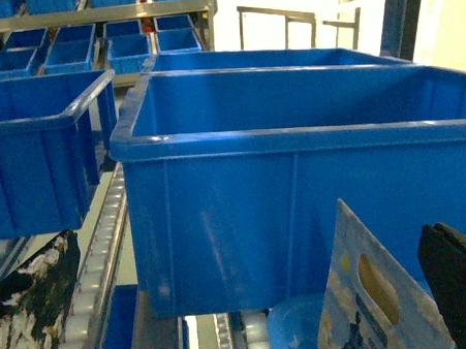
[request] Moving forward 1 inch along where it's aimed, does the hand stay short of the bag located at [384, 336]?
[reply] yep
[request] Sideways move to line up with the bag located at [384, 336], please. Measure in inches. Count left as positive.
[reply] -3.0
